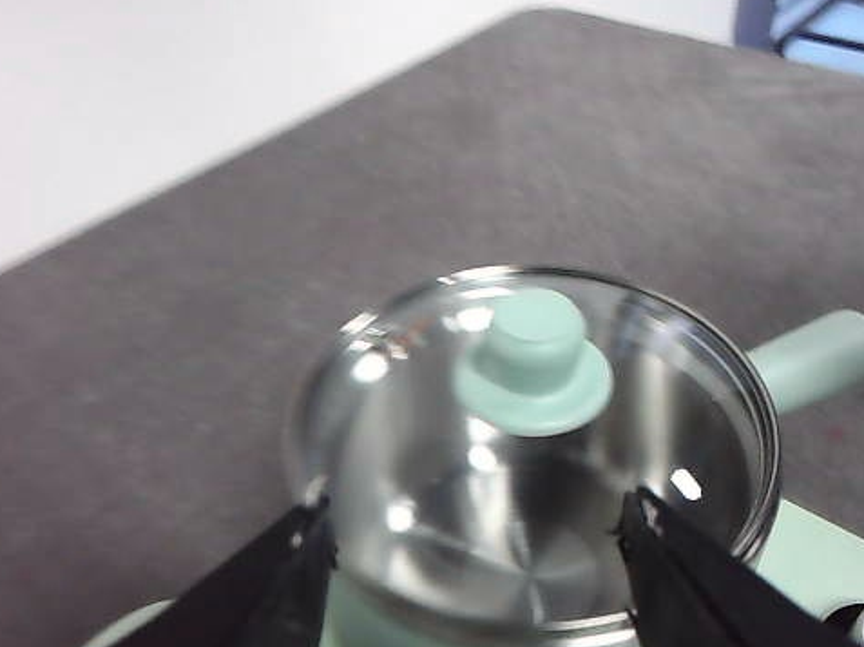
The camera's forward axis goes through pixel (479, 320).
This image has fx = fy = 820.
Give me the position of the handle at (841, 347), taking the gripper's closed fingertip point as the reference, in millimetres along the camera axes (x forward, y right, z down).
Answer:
[213, 146, -19]
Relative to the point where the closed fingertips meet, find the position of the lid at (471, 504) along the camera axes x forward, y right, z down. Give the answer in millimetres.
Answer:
[167, -4, 35]
